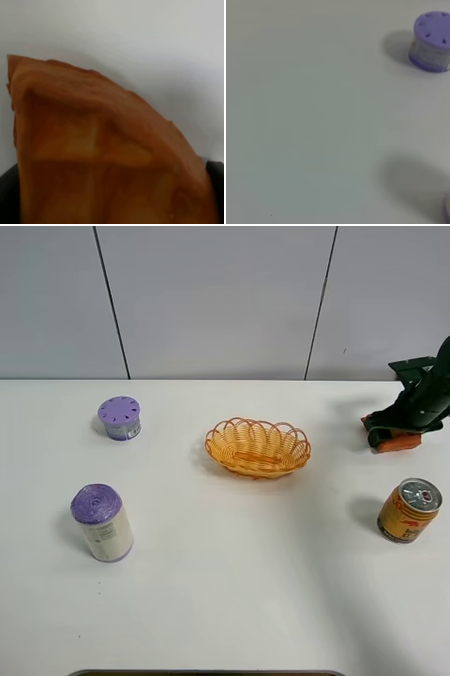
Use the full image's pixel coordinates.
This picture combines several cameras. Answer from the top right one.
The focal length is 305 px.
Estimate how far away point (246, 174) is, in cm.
39.0
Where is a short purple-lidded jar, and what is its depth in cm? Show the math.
Location: (440, 42)
Endpoints: (434, 71), (446, 12)
Apparent size = sqrt((446 - 434)^2 + (71 - 12)^2) = 60 px
Real size ≈ 9.9 cm
Depth = focal length * real size / apparent size = 305 * 9.9 / 60 = 50.3 cm
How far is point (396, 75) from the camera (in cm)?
50.4
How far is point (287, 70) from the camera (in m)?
0.512
